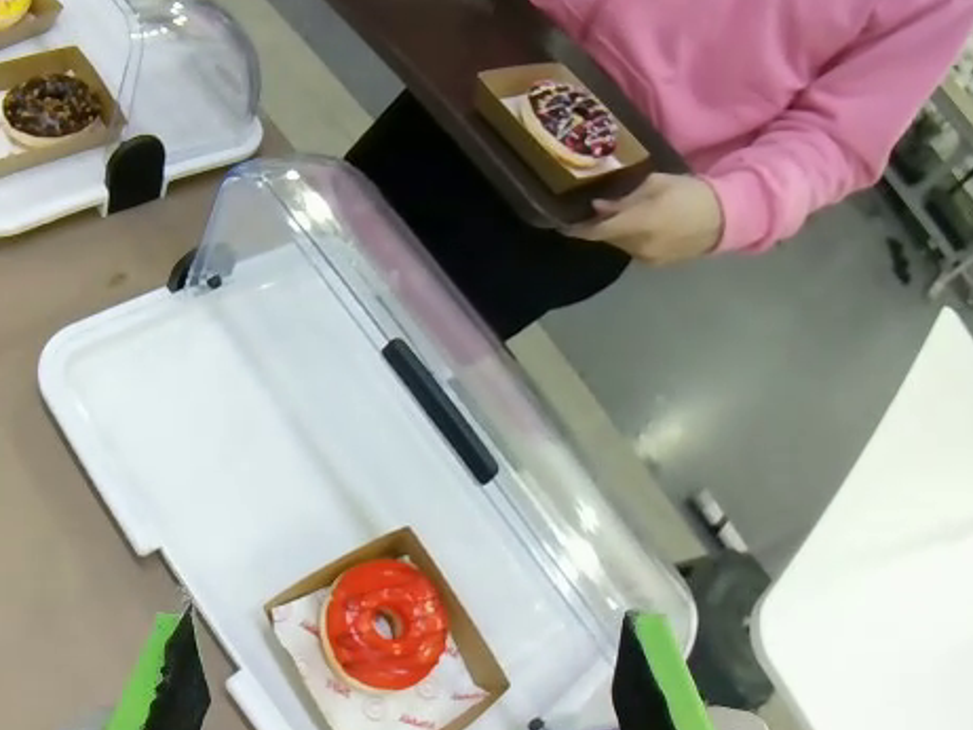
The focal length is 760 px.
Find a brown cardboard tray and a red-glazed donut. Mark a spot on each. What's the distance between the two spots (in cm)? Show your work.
Brown cardboard tray: at (395, 545), depth ≈ 55.3 cm
Red-glazed donut: at (385, 587), depth ≈ 52.4 cm
Offset across the image ≈ 2.6 cm
Depth offset = 55.3 - 52.4 = 2.9 cm
Total distance = √(offset across the image² + depth offset²) = √(2.6² + 2.9²) = 3.9 cm
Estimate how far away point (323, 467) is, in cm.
58.8
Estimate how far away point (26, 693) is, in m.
0.43
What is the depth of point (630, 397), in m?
2.15
